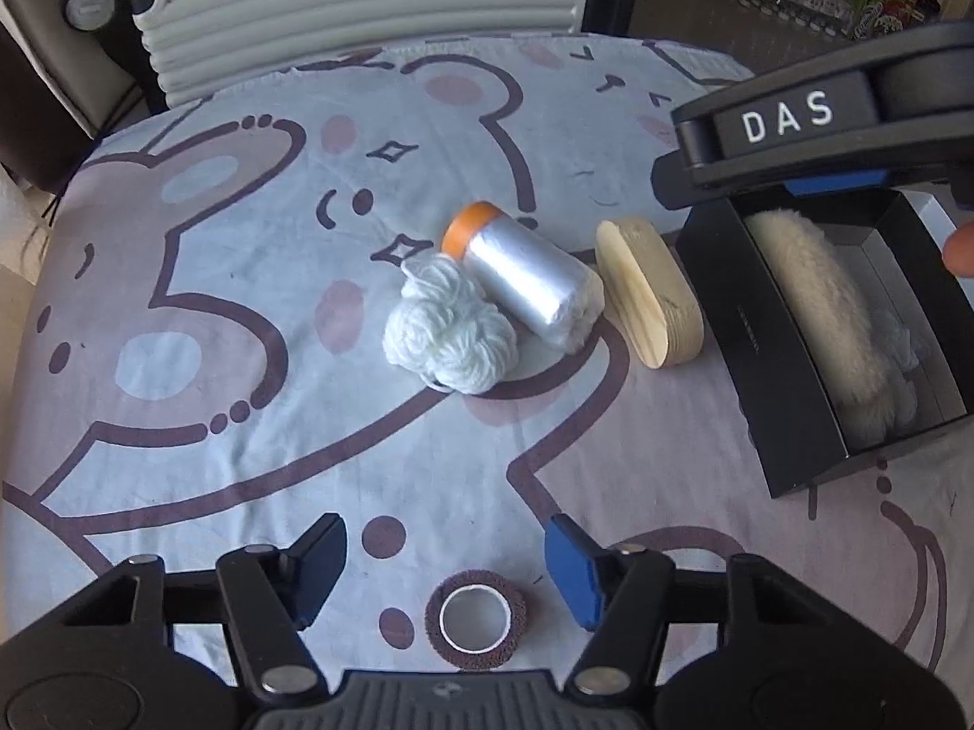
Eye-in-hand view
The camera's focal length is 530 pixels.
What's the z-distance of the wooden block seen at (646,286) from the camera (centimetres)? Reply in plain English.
The estimated depth of the wooden block seen at (646,286) from the camera is 25.0 cm.
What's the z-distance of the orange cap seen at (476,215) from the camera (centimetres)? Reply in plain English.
The estimated depth of the orange cap seen at (476,215) from the camera is 27.4 cm.
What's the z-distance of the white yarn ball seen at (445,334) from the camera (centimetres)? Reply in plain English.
The estimated depth of the white yarn ball seen at (445,334) from the camera is 24.4 cm.
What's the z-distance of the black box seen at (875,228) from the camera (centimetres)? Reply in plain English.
The estimated depth of the black box seen at (875,228) from the camera is 29.7 cm.
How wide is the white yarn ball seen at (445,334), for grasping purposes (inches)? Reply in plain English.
The estimated width of the white yarn ball seen at (445,334) is 2.6 in.
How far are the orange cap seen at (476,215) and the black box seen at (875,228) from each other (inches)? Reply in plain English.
The real-world distance between the orange cap seen at (476,215) and the black box seen at (875,228) is approximately 12.9 in.
